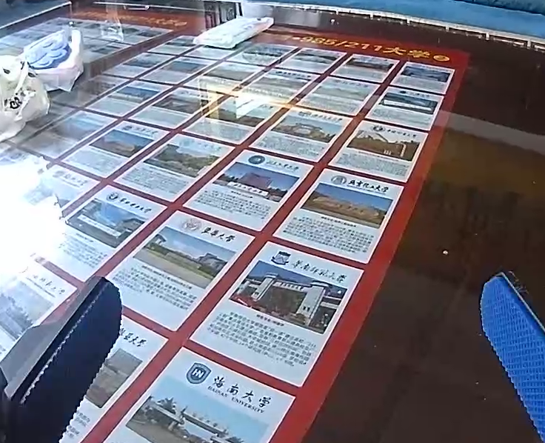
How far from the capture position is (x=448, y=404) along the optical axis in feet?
0.70

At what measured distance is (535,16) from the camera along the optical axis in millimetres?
1149

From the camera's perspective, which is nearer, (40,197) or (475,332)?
(475,332)

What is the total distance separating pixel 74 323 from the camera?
0.297 feet

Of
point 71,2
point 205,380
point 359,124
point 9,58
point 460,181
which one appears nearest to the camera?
point 205,380

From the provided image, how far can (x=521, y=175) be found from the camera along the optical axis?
36.8 centimetres

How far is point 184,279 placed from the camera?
0.980 feet

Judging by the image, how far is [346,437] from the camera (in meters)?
0.21

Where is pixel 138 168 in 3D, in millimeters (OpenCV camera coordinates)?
(-125, -47, 411)

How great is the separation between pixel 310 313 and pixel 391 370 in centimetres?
6.1

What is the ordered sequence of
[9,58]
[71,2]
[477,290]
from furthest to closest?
[71,2] → [9,58] → [477,290]

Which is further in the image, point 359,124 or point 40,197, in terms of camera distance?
point 359,124

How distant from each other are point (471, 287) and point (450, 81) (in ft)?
1.20

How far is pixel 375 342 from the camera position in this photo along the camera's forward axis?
25.2 cm

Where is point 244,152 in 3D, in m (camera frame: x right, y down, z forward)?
(-0.026, -0.064, 0.423)

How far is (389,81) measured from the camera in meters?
0.55

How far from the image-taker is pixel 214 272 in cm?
30.4

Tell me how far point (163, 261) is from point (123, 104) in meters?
0.30

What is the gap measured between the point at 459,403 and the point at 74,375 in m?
0.20

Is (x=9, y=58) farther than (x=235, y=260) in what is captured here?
Yes

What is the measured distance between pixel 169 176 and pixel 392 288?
0.714 ft

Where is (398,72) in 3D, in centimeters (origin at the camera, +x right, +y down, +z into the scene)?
(16.9, -19.8, 57.3)

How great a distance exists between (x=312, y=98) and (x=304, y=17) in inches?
15.77
